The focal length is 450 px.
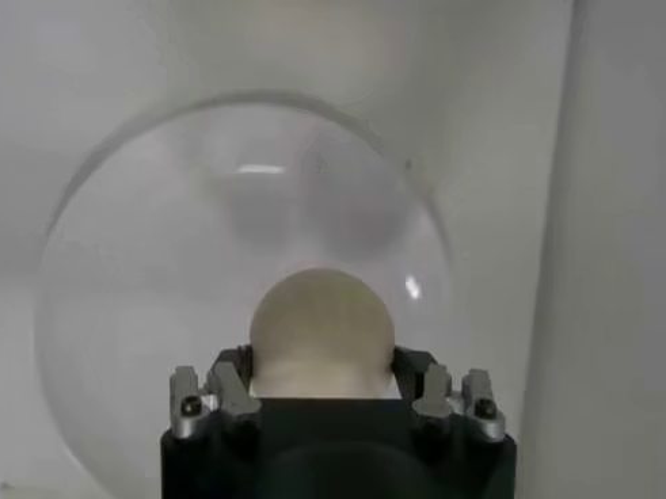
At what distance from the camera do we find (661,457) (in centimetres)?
33.4

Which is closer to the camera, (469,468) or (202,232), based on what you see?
(469,468)

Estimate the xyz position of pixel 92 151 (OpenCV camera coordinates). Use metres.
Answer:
(-0.151, -0.061, 0.271)

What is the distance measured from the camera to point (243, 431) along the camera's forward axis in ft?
0.47

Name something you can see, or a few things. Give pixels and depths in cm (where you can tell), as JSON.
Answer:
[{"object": "plate", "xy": [136, 298], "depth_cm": 29.0}, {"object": "bun", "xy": [320, 330]}]

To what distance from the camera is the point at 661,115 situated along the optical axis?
374 mm

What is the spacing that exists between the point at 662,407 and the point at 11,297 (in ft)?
1.50

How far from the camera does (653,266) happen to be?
360 millimetres

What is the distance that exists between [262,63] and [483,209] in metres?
0.21

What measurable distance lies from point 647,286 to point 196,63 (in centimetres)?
37.7

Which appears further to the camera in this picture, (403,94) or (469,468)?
(403,94)

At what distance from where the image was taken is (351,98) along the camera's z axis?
1.110 feet

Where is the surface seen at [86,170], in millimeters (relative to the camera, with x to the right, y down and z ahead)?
(-155, -50, 271)

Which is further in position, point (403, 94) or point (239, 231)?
point (403, 94)

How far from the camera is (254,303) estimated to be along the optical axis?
1.040 ft

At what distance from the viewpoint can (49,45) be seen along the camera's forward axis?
28.2 cm

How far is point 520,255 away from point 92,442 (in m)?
0.35

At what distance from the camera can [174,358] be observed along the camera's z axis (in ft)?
0.98
